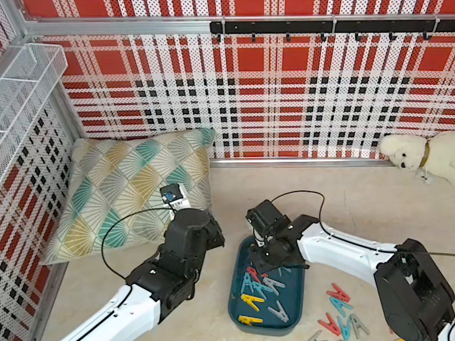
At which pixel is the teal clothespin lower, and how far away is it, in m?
(346, 331), 0.893 m
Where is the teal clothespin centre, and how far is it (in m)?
(340, 306), 0.930 m
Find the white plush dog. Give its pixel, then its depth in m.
(448, 157), 1.159 m
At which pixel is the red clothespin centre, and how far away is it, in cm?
(339, 293), 95.3 cm
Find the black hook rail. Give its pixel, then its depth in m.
(321, 28), 0.910 m
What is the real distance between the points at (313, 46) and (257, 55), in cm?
14.5
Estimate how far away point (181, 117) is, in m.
1.169
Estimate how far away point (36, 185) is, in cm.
99.4
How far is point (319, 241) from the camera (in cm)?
67.1
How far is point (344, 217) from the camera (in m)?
1.116
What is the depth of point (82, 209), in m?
0.941
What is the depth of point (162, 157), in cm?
102.9
